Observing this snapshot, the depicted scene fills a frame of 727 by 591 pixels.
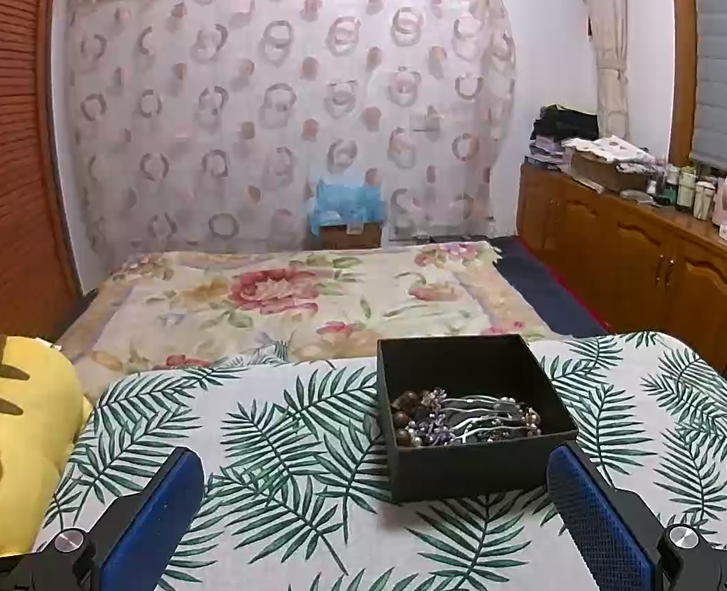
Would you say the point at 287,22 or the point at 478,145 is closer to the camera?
the point at 287,22

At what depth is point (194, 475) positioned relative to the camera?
104 millimetres

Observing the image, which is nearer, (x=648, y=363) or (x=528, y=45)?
(x=648, y=363)

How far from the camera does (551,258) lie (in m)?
2.074

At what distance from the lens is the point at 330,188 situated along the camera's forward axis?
2122 millimetres

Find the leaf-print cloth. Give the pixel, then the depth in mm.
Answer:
[307, 586], 212 mm

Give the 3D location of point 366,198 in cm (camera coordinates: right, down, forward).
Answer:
(1.2, -48.5, 212.1)

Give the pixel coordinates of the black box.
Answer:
(475, 411)

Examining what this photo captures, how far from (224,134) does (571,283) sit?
1816 mm

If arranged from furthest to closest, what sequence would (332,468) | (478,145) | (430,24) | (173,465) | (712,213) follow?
(478,145) > (430,24) > (712,213) > (332,468) > (173,465)

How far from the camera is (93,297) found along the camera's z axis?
3.828 ft

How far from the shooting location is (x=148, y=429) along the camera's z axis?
0.331 meters

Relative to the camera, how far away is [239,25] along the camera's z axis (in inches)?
67.03

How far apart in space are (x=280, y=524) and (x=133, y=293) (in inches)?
42.79

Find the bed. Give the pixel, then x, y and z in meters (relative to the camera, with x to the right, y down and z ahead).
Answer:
(307, 292), at (-0.160, -0.010, 1.231)

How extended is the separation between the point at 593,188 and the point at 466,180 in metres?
0.712

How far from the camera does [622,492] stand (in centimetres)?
7.7

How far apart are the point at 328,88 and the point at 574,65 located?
4.609 ft

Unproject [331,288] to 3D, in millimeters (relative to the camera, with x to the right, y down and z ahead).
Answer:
(-94, -20, 1255)

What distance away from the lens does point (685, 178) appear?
1.421 meters
